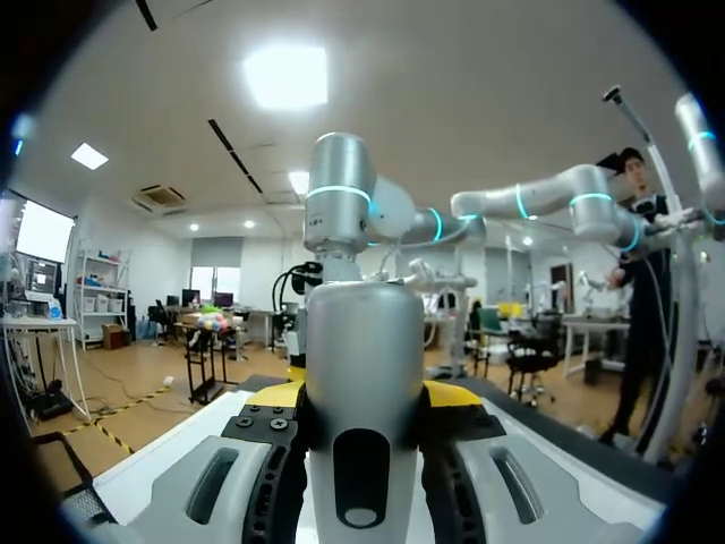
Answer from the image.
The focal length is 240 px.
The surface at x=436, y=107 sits 165 centimeters from the camera.
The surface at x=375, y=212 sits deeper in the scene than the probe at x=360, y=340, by 30 centimeters.
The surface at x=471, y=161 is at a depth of 242 centimeters.
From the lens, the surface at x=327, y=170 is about 32 centimeters away.
